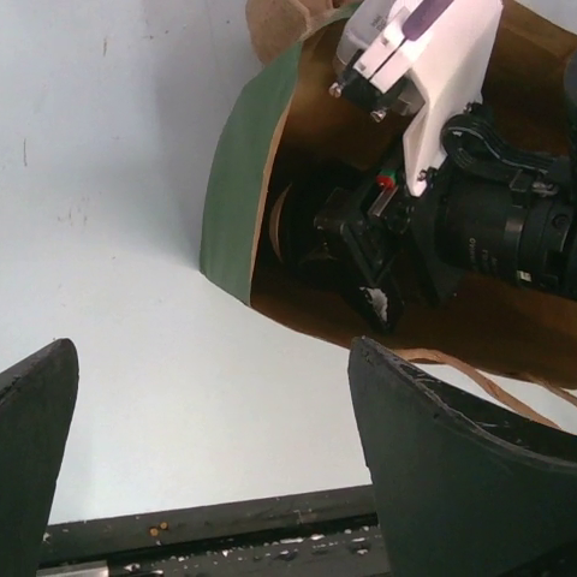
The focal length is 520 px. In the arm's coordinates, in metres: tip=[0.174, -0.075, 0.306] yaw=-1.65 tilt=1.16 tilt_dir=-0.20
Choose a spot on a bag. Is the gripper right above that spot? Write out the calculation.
Bag: pixel (521, 333)
Spot straight below the gripper: (126, 402)
Error right in the picture ≈ 0.215 m
Error up in the picture ≈ 0.031 m
Picture right, in the arm's axes = (cos(yaw), sin(yaw)) = (cos(-1.65), sin(-1.65)) = (-0.079, -0.997)
Picture up, in the arm's axes = (-sin(yaw), cos(yaw)) = (0.997, -0.079)
Move = error right * picture right + error up * picture up = 0.215 * (-0.079, -0.997) + 0.031 * (0.997, -0.079) = (0.014, -0.217) m
Goal = tip + move = (0.174, -0.075) + (0.014, -0.217) = (0.188, -0.292) m
Distance to move = sqrt(0.014^2 + (-0.217)^2) = 0.217 m
Lined up (within 0.02 m)? 0.217 >= 0.02, so no
